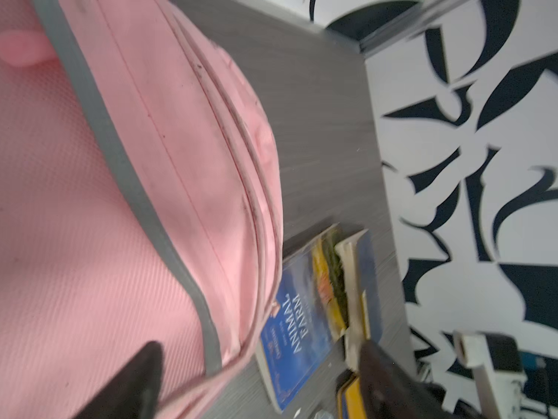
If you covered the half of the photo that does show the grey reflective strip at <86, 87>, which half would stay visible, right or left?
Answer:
right
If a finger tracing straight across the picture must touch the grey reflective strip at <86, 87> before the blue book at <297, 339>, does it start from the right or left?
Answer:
left
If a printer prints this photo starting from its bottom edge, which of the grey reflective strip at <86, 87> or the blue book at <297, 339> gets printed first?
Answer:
the blue book
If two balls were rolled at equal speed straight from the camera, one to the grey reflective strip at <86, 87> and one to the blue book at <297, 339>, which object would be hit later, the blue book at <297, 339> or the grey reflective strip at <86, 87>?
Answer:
the blue book
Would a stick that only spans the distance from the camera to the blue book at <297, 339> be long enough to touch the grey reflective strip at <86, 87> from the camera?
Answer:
yes
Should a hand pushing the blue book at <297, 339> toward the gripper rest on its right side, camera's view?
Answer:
yes
